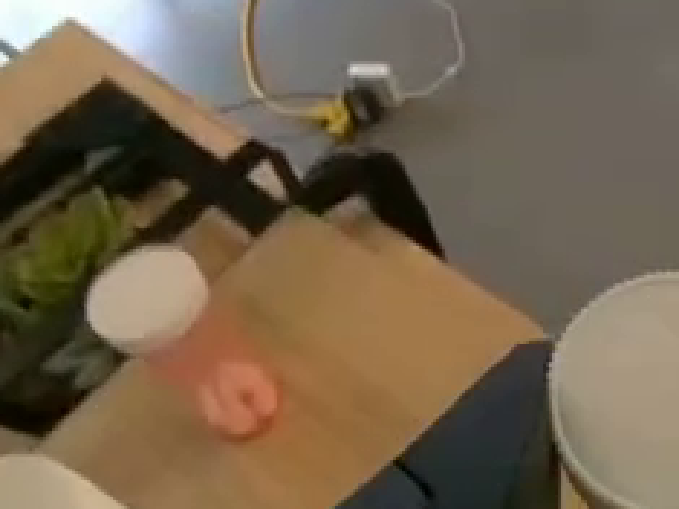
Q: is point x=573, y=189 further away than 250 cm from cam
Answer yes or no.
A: no
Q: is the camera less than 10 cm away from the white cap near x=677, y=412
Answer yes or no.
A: yes
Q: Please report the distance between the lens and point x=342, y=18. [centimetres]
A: 199.9
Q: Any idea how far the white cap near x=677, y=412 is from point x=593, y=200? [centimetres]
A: 148.9
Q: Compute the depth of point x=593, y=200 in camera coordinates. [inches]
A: 59.8
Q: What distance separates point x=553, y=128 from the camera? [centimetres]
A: 164.4
